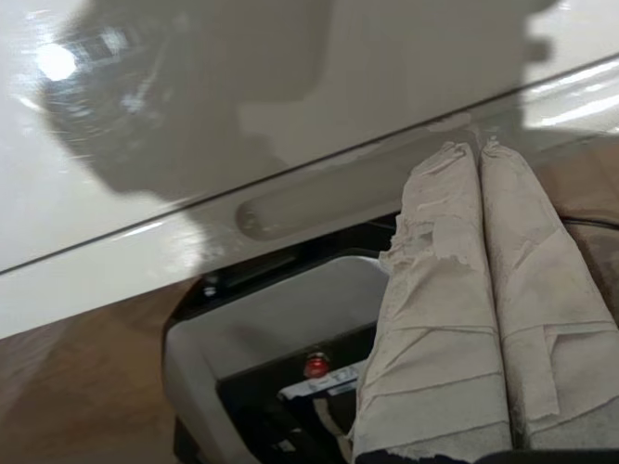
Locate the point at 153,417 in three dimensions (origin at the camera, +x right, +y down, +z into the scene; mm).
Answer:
(-284, 348, 1226)

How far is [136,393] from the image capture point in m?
1.194

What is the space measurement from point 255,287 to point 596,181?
18.57 inches

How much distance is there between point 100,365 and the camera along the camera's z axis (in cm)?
116.4

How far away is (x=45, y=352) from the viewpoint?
1.167 metres

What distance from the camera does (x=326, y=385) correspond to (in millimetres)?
706

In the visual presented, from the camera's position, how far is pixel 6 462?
55.24 inches

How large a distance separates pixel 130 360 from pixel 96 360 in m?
0.061

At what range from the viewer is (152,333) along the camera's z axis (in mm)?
1100

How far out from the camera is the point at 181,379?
73.7cm

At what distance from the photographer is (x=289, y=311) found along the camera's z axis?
2.115 feet

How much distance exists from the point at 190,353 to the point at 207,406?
0.293 feet

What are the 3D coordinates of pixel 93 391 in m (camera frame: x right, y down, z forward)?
(-0.386, 0.291, 1.211)

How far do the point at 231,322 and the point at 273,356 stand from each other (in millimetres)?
63

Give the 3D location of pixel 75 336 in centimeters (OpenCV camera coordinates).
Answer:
(-39.1, 17.7, 113.2)

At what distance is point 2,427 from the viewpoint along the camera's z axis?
4.374 feet
